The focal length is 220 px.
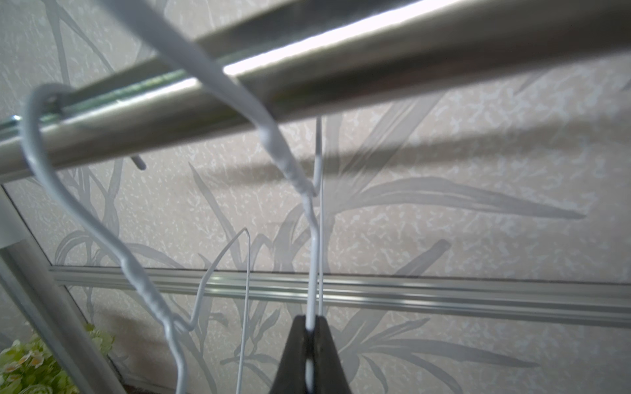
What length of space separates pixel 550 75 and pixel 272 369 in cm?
63.6

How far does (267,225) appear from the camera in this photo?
367mm

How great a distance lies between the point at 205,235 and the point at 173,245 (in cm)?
9.1

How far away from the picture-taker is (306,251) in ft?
1.20

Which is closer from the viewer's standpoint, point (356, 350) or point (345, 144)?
point (345, 144)

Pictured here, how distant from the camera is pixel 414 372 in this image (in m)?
0.40

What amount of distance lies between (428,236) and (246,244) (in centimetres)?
29.0

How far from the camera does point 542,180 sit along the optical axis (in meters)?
0.25

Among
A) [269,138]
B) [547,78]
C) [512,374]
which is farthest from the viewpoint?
[512,374]

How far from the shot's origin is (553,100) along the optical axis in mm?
228

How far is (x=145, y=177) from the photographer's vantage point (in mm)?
392

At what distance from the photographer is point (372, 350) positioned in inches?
15.97

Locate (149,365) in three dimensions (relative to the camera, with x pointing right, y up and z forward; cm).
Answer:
(-48.3, -45.6, 62.4)

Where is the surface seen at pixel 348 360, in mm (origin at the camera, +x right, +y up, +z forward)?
(62, -295, 430)

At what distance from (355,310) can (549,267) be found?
0.861 feet

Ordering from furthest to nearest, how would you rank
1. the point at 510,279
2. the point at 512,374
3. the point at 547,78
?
the point at 512,374 > the point at 510,279 > the point at 547,78

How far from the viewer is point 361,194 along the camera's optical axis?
0.31 m

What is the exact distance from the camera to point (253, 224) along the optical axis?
1.225 ft

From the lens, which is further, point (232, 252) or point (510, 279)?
point (232, 252)

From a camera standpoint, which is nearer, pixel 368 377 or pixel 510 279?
pixel 510 279

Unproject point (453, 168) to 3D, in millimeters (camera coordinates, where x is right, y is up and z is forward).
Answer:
(164, 32, 271)

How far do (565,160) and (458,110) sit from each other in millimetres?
117

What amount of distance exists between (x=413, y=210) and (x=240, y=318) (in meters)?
0.40
